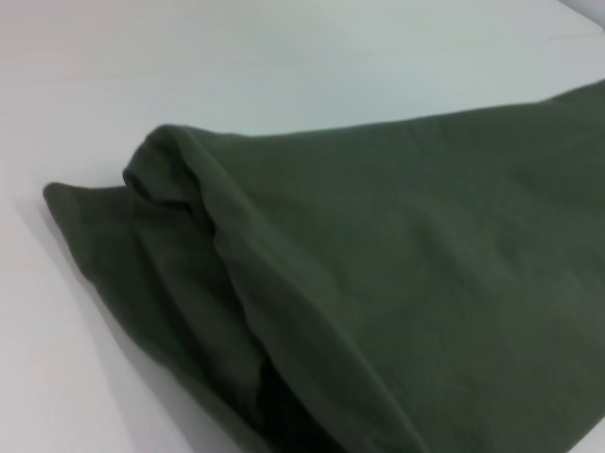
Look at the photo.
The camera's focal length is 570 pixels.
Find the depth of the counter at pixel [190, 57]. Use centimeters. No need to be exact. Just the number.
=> 45
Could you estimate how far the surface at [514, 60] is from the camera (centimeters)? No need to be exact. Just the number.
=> 64
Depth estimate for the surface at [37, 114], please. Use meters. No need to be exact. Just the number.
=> 0.35
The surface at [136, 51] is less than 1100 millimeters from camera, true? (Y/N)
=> Y
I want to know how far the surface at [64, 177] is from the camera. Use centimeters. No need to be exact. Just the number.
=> 32
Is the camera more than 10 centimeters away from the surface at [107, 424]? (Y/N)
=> Y
